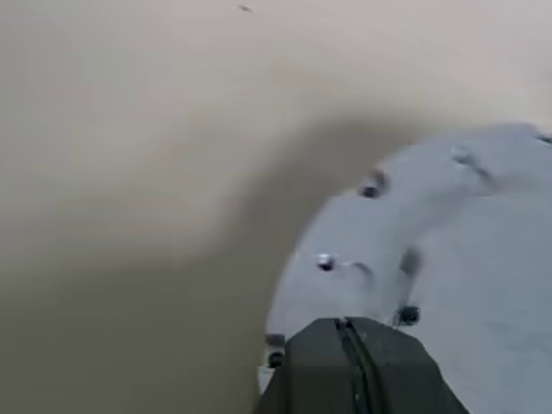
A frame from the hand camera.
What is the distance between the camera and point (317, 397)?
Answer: 6.9 cm from the camera.
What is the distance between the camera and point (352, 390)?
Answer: 7.0 cm from the camera.
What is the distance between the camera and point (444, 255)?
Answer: 11.3 cm from the camera.
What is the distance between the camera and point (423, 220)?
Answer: 11.6 cm from the camera.
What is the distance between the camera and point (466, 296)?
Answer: 11.0 cm from the camera.
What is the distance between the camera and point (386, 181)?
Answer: 12.0 cm from the camera.
